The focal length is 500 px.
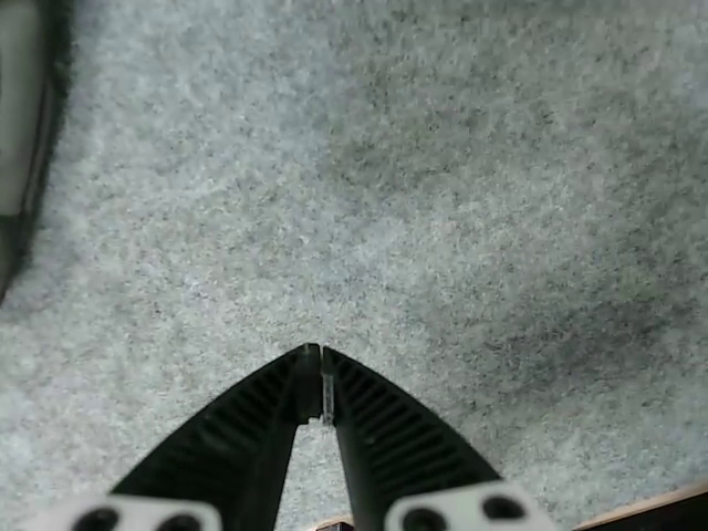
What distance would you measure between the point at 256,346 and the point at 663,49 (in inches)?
6.01

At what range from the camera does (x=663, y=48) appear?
0.451 feet

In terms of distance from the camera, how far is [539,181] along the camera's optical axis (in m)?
0.153

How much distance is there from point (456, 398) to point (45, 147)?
0.522 feet

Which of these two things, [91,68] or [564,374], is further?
[564,374]

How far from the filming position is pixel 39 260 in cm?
16.5

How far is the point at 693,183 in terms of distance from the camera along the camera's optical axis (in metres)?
0.153

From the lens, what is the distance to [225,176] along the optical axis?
6.01 inches

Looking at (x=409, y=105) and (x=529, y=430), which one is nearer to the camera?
(x=409, y=105)

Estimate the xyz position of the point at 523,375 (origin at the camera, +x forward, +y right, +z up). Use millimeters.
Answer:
(183, 66, -42)

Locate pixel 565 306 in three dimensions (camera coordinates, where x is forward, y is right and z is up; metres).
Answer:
(0.171, 0.076, -0.016)

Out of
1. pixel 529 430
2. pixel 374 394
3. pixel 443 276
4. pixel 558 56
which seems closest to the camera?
pixel 374 394

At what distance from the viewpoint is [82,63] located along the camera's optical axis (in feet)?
0.459

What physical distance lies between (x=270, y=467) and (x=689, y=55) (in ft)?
0.496

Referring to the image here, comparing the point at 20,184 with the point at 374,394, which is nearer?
the point at 374,394

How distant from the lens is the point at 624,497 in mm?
209

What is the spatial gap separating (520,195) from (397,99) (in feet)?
0.158

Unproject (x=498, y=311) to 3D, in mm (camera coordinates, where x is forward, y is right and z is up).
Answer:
(172, 54, -17)

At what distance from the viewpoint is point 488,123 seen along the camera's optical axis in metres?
0.146

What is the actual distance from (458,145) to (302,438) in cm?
12.3

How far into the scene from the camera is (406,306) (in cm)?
17.1

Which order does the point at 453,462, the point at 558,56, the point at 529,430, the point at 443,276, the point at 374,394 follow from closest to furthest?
the point at 453,462 → the point at 374,394 → the point at 558,56 → the point at 443,276 → the point at 529,430

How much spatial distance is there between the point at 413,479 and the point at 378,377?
34 mm
